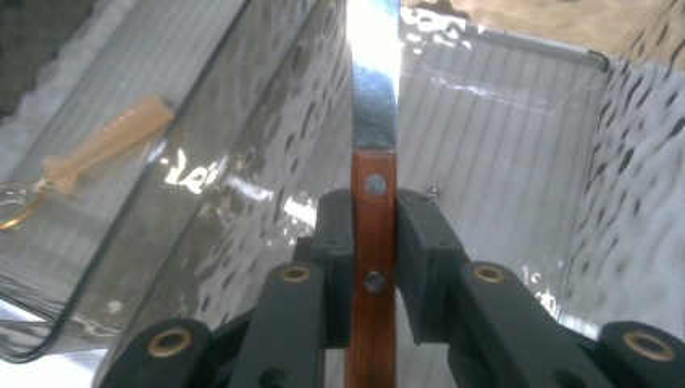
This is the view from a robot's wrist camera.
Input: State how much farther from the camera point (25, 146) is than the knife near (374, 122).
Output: by 13.9 cm
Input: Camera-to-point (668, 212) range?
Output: The depth is 12.2 cm.
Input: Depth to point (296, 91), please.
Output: The camera is 16.0 cm from point (296, 91).
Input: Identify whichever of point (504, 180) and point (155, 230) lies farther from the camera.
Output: That's point (504, 180).
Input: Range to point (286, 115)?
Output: Maybe 15.9 cm.
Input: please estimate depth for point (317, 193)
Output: 20.0 cm.
